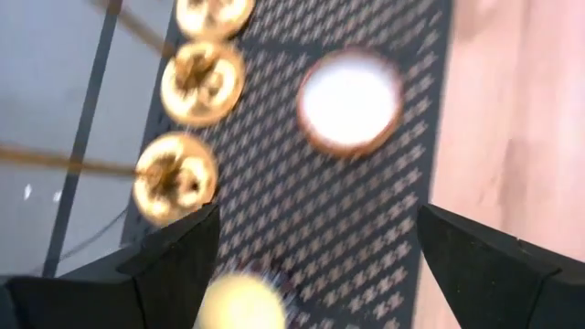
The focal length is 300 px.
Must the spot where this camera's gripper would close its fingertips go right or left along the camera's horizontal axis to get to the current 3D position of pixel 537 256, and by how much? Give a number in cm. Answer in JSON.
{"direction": "right", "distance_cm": 4.5}

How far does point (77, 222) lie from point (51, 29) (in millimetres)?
1026

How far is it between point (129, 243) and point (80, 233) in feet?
4.709

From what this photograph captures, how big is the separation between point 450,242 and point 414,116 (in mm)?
130

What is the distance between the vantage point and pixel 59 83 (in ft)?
4.849

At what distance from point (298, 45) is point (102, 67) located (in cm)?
160.0

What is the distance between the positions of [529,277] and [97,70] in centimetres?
179.3

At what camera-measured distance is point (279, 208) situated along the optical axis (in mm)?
209

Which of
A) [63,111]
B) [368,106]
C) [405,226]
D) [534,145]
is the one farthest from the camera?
[63,111]

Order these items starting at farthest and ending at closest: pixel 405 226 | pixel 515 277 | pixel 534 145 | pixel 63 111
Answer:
pixel 63 111 > pixel 534 145 > pixel 405 226 > pixel 515 277

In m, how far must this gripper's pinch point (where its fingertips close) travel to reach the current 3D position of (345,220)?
0.094

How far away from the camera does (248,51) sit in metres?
0.227

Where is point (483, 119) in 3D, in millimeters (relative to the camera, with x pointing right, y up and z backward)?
(205, 52, -318)

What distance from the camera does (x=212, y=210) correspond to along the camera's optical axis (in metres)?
0.097

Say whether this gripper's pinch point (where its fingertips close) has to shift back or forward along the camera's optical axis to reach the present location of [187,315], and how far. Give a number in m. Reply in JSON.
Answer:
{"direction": "back", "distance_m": 0.029}

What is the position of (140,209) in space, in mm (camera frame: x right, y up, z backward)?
(-119, -33, -226)

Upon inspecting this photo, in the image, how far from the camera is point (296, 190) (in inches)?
8.19

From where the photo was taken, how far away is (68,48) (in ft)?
4.911

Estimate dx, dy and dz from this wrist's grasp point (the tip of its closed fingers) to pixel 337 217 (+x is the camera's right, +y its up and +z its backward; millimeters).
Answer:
(19, -15, -91)

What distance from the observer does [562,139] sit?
30.2 centimetres

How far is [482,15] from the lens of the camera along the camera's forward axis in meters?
0.332

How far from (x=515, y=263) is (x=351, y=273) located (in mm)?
139

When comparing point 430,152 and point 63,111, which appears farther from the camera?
point 63,111

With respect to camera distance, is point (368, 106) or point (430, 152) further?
point (430, 152)

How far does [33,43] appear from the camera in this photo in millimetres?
1542

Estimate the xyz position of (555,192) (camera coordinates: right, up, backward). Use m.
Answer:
(0.265, -0.025, -0.298)

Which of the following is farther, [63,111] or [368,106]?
[63,111]
